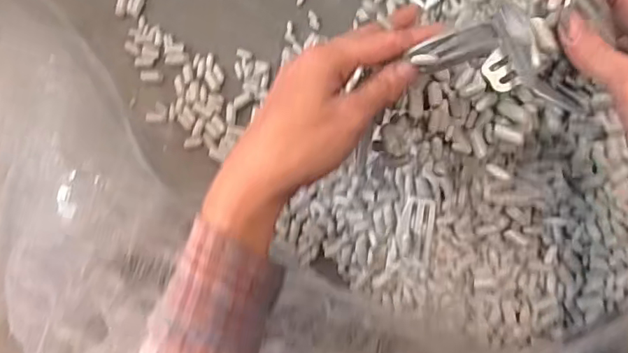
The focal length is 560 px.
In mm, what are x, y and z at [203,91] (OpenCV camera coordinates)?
(-103, -81, 539)

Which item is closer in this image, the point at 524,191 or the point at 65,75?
the point at 524,191

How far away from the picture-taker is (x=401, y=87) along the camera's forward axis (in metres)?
0.31

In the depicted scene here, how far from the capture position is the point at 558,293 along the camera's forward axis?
43.3 cm

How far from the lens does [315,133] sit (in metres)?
0.28

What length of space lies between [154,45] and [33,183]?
17.0cm

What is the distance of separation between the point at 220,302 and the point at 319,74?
4.85 inches

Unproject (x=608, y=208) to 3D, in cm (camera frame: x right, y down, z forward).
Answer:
(22.3, 2.4, 41.1)

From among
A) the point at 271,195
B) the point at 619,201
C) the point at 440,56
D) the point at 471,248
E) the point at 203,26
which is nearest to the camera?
the point at 271,195

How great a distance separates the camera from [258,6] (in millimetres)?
546

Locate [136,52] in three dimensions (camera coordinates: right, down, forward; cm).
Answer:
(-17.0, -12.0, 55.3)

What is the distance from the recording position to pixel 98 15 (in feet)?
1.84

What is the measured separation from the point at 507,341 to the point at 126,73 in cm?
42.5

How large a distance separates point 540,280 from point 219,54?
1.151 ft

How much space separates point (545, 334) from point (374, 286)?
14.7 cm

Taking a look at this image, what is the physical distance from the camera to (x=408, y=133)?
14.50 inches

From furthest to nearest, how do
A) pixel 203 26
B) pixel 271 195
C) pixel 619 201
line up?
pixel 203 26 → pixel 619 201 → pixel 271 195

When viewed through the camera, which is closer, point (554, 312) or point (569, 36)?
point (569, 36)

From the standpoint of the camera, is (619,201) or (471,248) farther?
(471,248)

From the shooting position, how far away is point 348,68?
0.30 m

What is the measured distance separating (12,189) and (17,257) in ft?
0.18

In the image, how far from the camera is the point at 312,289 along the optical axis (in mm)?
462

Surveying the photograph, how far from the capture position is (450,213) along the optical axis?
44.5 cm
